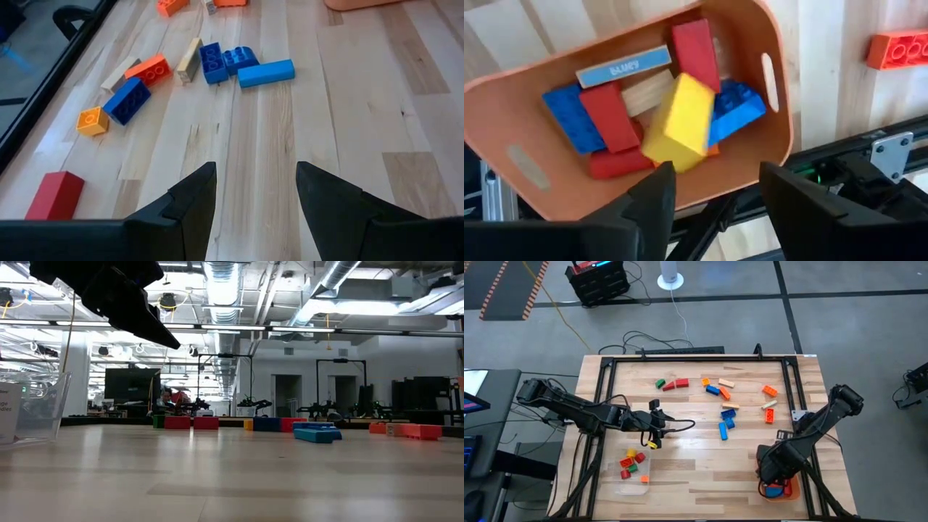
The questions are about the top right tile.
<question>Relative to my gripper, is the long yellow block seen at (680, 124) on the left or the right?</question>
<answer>Left</answer>
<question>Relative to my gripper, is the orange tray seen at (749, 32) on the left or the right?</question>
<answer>Right</answer>
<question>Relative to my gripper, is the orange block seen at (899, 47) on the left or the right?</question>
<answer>Right</answer>
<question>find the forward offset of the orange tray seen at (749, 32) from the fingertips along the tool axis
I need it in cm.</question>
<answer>9.3 cm</answer>
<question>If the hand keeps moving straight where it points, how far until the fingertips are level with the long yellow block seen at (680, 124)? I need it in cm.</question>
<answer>5.8 cm</answer>
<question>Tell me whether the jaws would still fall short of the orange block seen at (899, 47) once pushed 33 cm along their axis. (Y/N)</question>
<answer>N</answer>
